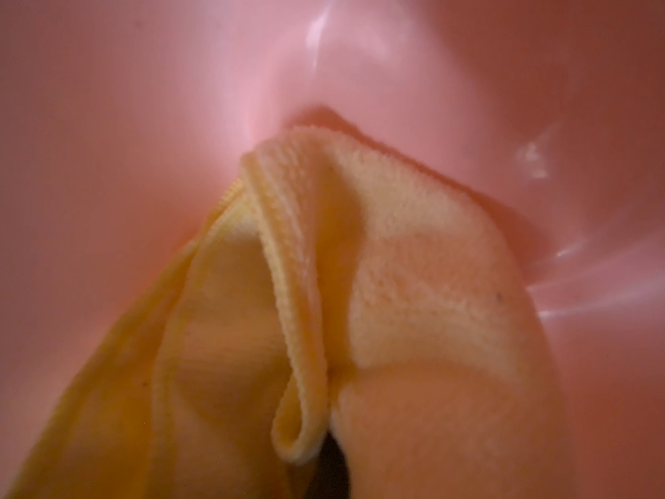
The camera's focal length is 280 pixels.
The camera is separated from the point at x=226, y=73 by 83 millimeters.
The estimated depth of the point at x=281, y=16 from the camera is 78 millimeters.
In camera coordinates, the point at x=257, y=63 has a depth of 82 millimeters.
The z-distance from the camera to the point at x=288, y=79 is 83 millimeters.
The camera sees the point at x=342, y=27 at a depth of 76 millimeters.
From the point at x=257, y=63 to the point at x=226, y=73 it is 9 millimeters.
distance from the point at x=269, y=58 to the point at x=281, y=16 is roughly 10 millimeters
The point at x=269, y=58 appears at a camera distance of 82 millimeters.
